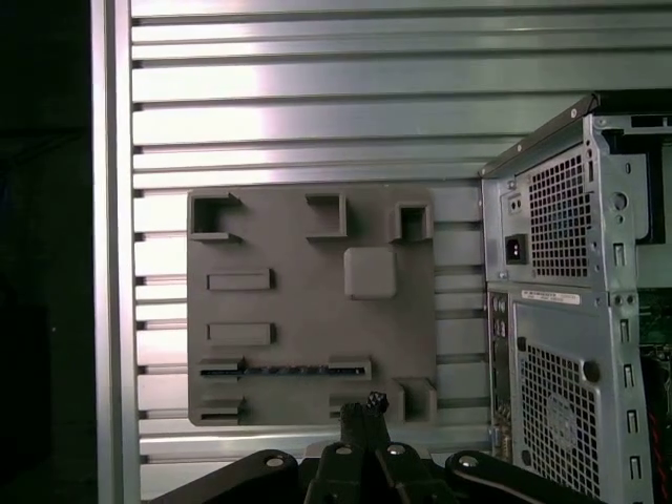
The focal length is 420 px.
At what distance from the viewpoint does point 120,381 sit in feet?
1.218

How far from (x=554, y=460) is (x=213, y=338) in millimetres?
266

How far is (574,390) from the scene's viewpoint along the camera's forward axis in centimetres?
23.4

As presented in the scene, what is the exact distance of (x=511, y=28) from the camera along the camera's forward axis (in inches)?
14.93

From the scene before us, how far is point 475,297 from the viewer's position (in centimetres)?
37.3

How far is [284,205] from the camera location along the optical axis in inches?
14.46

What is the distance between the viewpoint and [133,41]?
0.376 meters

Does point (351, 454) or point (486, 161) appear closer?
point (351, 454)

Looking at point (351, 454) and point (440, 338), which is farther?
point (440, 338)

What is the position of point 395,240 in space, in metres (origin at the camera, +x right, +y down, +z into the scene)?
(0.051, -0.013, 0.357)

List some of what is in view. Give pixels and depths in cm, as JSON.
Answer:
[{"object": "gray fixture plate", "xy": [314, 273], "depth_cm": 36.4}]

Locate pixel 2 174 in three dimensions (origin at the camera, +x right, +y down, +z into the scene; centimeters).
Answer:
(-89.1, -21.8, 109.7)

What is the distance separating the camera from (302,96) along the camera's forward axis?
377 millimetres

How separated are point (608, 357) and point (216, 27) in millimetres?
397

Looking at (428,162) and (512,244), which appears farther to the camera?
(428,162)

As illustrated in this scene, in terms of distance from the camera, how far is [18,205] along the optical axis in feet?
3.839

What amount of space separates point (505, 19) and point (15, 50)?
4.503 feet

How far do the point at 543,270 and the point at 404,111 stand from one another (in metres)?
0.184
